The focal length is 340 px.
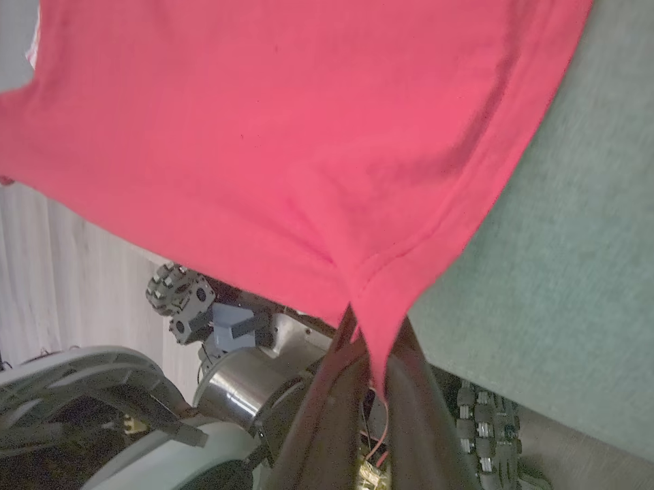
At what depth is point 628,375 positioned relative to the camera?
0.391 feet

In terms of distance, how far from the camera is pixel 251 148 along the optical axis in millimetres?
185

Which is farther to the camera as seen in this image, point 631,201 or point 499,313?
point 499,313

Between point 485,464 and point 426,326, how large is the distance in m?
0.272

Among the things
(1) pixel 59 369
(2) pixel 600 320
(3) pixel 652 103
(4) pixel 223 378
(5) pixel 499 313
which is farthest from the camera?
(4) pixel 223 378

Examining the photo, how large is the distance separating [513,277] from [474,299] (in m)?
0.021

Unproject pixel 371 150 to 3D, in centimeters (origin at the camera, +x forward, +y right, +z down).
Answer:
(14.7, 1.9, -4.1)

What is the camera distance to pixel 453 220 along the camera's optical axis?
130 mm

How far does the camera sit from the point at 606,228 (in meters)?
0.113

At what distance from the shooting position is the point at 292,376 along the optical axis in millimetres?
414

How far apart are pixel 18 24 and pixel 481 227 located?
0.495 metres

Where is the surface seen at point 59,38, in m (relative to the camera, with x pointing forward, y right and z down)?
(0.248, -0.178, -0.138)

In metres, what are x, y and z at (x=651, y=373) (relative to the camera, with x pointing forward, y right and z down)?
(0.114, 0.131, 0.052)

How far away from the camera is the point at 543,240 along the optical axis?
12.8cm

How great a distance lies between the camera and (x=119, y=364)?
1.129 feet

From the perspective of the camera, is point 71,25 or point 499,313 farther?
point 71,25

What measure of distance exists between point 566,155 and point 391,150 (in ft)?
0.221

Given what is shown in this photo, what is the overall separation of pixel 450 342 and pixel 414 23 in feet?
0.476

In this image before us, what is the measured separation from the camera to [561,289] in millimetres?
128

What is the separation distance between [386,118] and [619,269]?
0.112 m

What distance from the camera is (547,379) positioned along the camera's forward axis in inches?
5.52

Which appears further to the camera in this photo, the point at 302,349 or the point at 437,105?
the point at 302,349

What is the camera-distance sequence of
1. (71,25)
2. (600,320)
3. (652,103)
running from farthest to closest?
(71,25) > (600,320) > (652,103)
